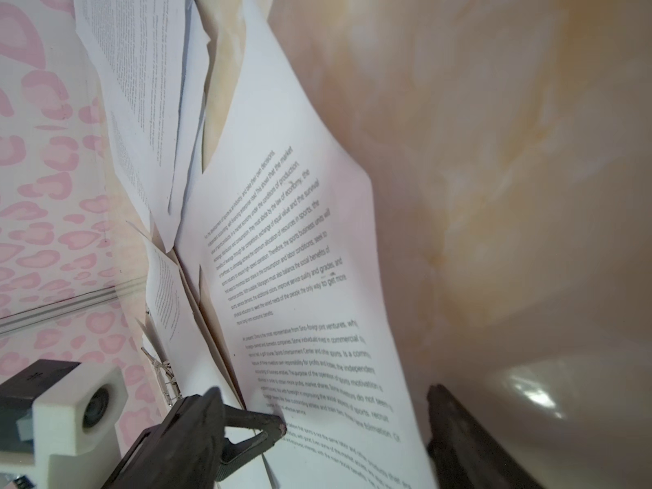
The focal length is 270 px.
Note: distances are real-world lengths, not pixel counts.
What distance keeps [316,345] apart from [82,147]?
0.58 metres

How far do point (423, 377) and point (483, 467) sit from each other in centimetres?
4.5

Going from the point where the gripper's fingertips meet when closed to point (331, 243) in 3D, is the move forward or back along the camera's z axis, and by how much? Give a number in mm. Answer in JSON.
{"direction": "forward", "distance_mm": 29}

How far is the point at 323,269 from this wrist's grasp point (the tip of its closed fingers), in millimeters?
54

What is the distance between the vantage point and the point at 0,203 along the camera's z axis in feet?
1.57

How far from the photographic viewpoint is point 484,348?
0.285 feet

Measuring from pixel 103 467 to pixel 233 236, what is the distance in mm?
138

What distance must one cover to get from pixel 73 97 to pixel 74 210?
257mm

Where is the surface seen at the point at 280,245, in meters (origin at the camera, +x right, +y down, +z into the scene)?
(-0.025, 0.001, 0.151)

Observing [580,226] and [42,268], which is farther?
[42,268]

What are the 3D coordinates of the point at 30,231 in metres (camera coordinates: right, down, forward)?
(-0.606, -0.025, 0.556)

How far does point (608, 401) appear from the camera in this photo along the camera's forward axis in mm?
68

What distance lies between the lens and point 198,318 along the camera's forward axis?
10.81 inches

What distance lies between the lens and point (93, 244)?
67.9 centimetres

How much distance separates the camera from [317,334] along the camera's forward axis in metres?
0.15

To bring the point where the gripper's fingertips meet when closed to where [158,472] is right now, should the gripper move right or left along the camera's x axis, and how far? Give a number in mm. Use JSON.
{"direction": "left", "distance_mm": 35}

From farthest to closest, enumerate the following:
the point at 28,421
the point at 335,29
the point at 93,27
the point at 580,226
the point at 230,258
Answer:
the point at 93,27 → the point at 230,258 → the point at 28,421 → the point at 335,29 → the point at 580,226

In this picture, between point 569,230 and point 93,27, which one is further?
point 93,27

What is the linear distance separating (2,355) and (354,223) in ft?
3.52

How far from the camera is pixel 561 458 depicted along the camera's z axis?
0.257 ft

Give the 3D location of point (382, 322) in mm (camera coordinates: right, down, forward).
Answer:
(23, 31, 114)

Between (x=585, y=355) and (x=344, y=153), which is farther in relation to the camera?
(x=344, y=153)

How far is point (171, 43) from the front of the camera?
186 mm

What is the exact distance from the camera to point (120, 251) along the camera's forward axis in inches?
22.19

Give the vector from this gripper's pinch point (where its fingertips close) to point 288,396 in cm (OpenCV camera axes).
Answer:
(-2.4, 4.7, 9.3)

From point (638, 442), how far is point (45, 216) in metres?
0.81

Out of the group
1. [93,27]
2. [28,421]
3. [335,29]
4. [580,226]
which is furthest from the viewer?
[93,27]
